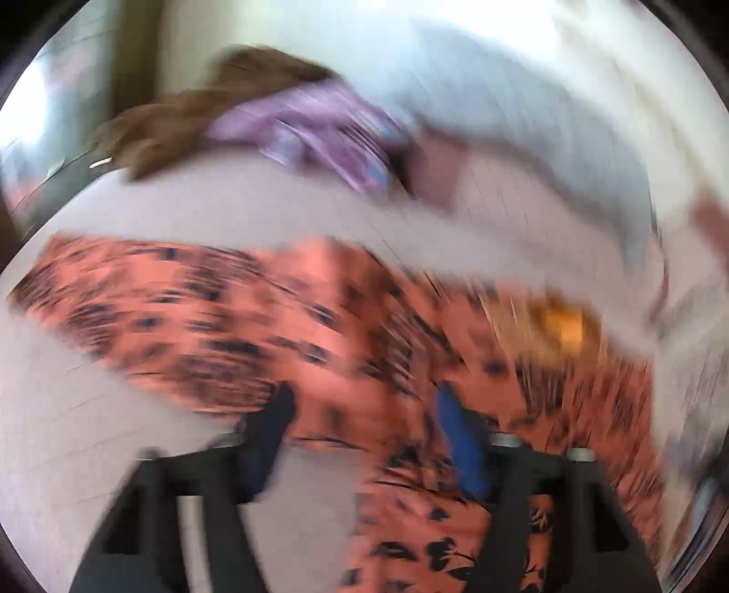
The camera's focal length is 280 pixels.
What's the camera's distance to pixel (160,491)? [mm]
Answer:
48 mm
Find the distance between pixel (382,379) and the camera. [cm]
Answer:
19.6 cm
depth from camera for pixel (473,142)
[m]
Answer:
0.358 m
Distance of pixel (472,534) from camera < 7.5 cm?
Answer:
no
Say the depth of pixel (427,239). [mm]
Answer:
379 mm
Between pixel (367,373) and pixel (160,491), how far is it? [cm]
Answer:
15.6 cm
